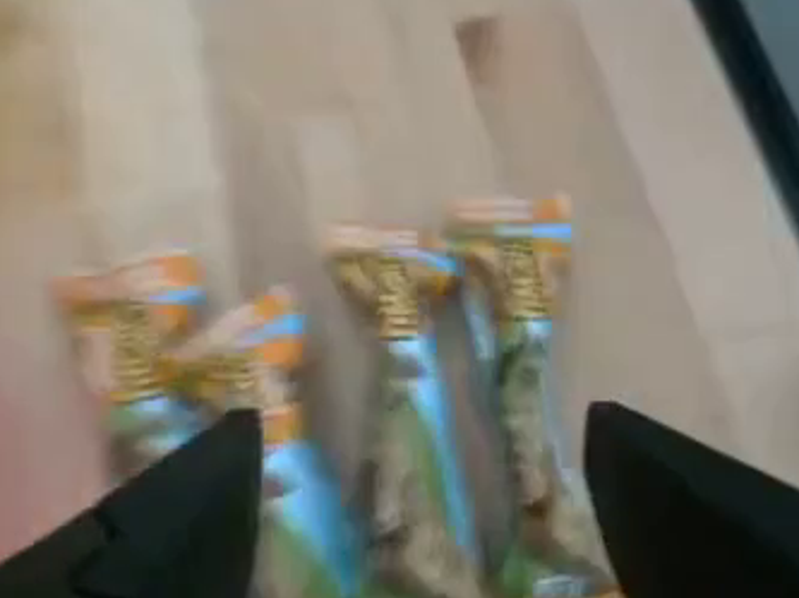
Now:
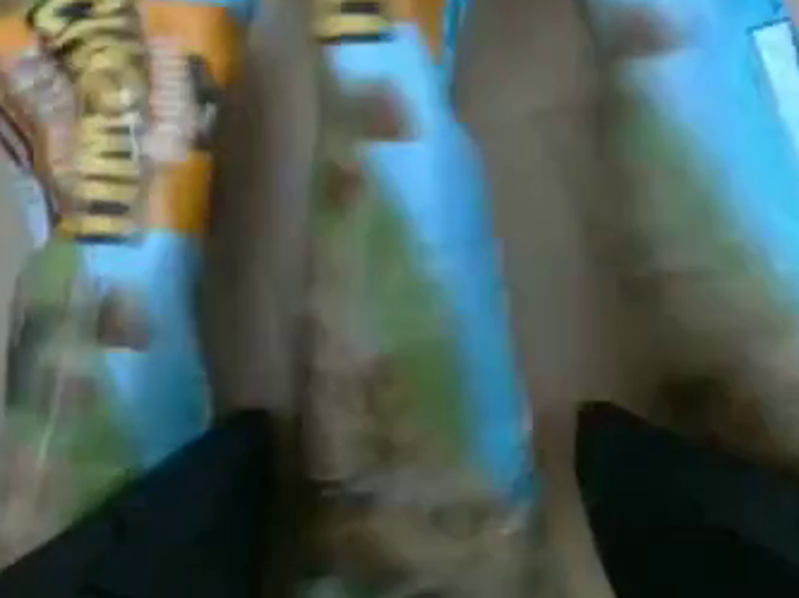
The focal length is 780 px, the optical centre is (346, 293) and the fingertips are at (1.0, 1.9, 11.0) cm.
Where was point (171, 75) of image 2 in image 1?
[269, 376]
